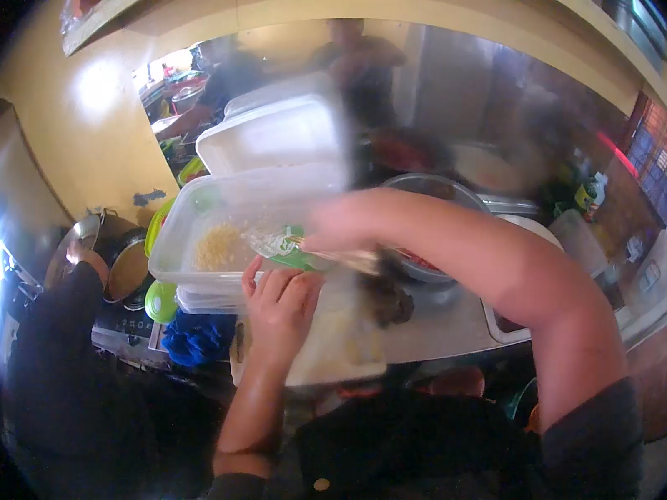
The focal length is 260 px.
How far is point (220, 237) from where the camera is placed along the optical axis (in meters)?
0.49

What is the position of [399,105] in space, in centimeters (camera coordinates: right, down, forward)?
(32.0, -72.2, 110.2)

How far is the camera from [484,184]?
29.66 inches

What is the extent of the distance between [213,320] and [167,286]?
0.467 feet

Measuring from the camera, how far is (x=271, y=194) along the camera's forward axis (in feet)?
1.74

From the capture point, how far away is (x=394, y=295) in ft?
1.68

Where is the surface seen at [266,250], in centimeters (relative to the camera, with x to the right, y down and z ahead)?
(-10.7, 0.1, 39.9)

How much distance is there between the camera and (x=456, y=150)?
2.708 ft

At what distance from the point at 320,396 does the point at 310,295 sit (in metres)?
0.29

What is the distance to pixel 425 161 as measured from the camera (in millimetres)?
742

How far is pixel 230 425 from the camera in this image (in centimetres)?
26.7

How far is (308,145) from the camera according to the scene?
1.600ft

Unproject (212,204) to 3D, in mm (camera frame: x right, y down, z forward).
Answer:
(-303, -115, 586)

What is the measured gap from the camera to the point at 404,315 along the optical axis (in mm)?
511
